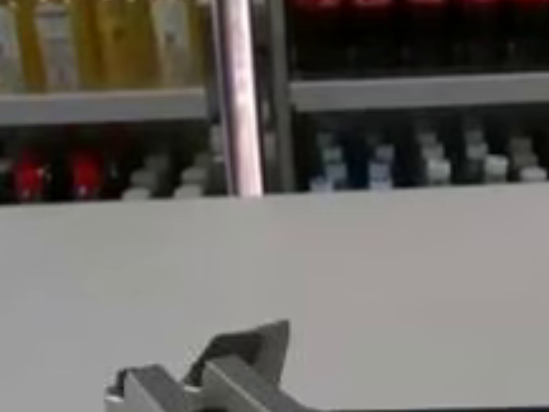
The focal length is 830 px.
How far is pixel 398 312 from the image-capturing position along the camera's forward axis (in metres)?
0.45

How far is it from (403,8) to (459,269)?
2.217 ft

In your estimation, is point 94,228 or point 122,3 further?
point 122,3

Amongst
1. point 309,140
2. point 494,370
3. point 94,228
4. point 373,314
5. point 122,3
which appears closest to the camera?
point 494,370

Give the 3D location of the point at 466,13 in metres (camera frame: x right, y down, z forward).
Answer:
(0.255, -0.255, 1.066)

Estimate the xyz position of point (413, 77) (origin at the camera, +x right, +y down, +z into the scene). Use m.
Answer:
(0.185, -0.171, 1.079)

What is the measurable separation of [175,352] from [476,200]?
238 mm

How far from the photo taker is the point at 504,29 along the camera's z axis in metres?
1.08

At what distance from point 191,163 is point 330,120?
0.761ft

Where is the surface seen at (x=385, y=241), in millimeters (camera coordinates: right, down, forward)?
(71, 22, 521)

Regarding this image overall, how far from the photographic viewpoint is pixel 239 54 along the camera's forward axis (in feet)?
3.18

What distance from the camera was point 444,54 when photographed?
43.15 inches

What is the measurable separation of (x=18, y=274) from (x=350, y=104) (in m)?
0.64

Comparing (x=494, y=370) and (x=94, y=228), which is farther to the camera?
(x=94, y=228)

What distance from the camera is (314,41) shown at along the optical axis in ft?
3.61

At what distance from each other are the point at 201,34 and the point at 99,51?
0.469 ft

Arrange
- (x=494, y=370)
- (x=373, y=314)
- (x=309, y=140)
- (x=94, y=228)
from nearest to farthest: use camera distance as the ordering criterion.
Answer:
(x=494, y=370) → (x=373, y=314) → (x=94, y=228) → (x=309, y=140)

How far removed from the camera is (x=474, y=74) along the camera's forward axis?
3.514ft

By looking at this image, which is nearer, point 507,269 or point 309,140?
point 507,269

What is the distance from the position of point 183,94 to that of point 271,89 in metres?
0.11

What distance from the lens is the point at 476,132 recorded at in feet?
4.11

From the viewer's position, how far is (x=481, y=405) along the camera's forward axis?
1.220 ft

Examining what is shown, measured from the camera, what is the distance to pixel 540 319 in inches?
16.74
